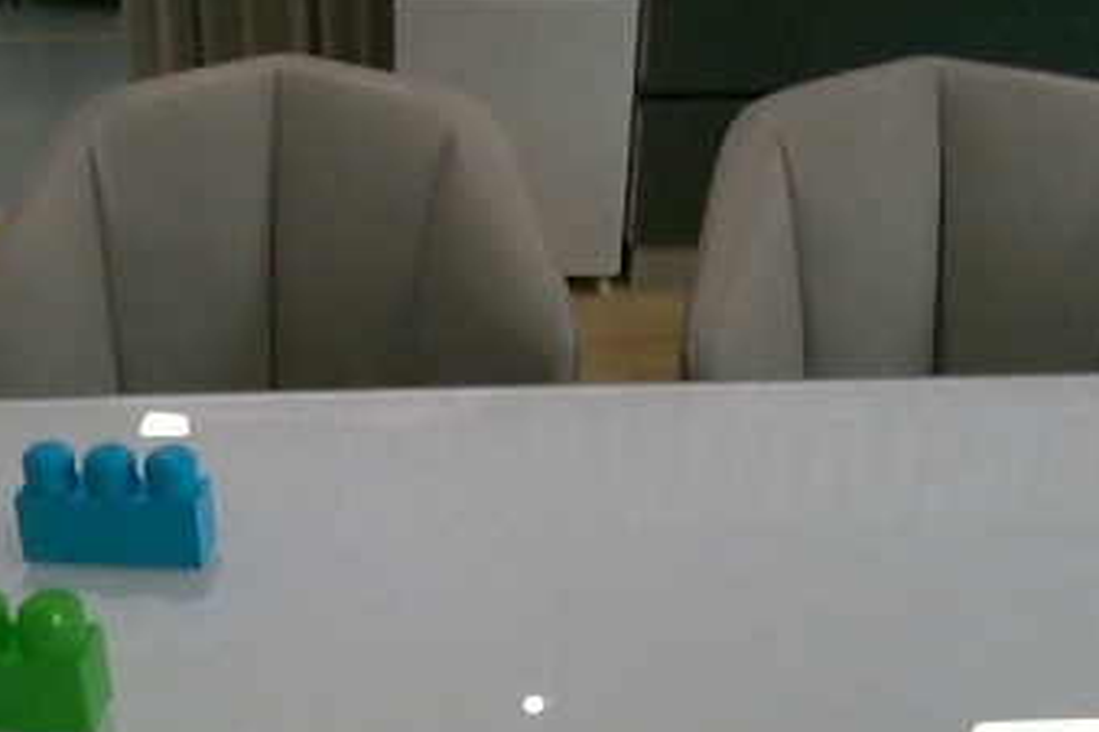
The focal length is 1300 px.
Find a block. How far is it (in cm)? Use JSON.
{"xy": [102, 512], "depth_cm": 65.5}
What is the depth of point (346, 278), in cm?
104.7
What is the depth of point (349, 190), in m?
1.035
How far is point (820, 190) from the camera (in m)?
1.022
